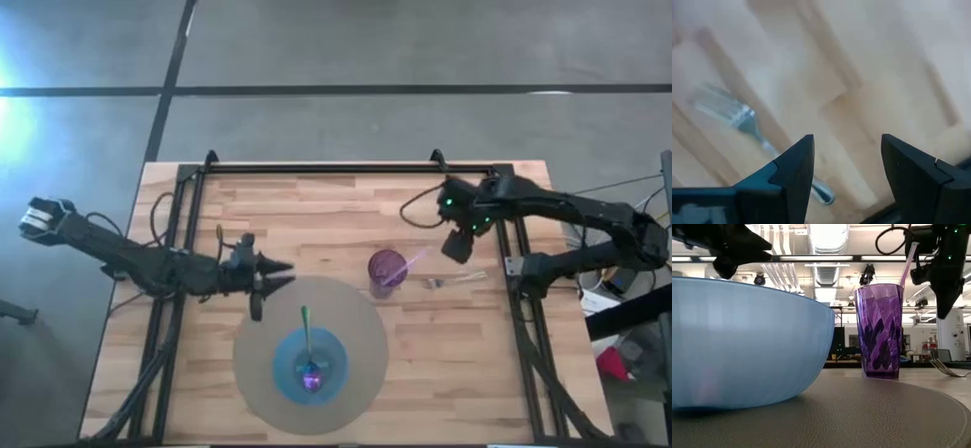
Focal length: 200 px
### How far away along the pointing direction is the fork seen at 738,115 from the gripper fingertips? (Unit: inches) Answer in JSON.
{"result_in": 4.0}

### Tell me the sideways distance I'd have to cover to line up with the fork seen at 738,115. (Unit: inches) Answer in JSON. Positive means left.
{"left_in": 4.4}

